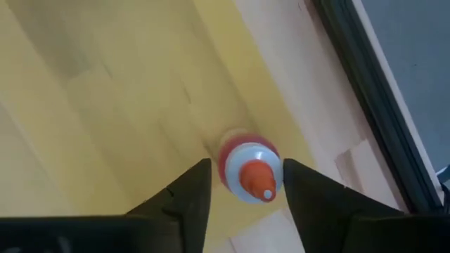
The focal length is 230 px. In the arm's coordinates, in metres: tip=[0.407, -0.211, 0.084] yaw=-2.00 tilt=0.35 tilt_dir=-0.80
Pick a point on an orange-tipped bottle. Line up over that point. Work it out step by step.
Orange-tipped bottle: pixel (250, 172)
Going straight down, the gripper lands at: (248, 166)
Offset right in the picture ≈ 0.000 m
Offset up in the picture ≈ -0.001 m
Picture right, in the arm's axes = (cos(yaw), sin(yaw)) = (cos(-2.00), sin(-2.00)) = (-0.416, -0.909)
Picture up, in the arm's axes = (-sin(yaw), cos(yaw)) = (0.909, -0.416)
Move = offset right × picture right + offset up × picture up = 0.000 × (-0.416, -0.909) + (-0.001) × (0.909, -0.416) = (-0.001, 0.000) m
New position = tip + move = (0.407, -0.211) + (-0.001, 0.000) = (0.406, -0.211) m
Length of the move = √((-0.001)² + 0.000²) = 0.001 m
Lined up already (within 0.02 m)? 0.001 < 0.02, so yes
